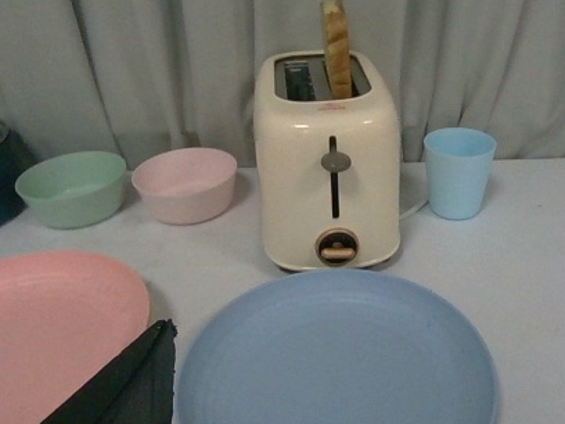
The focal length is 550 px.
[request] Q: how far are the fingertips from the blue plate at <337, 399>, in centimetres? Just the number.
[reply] 32.4
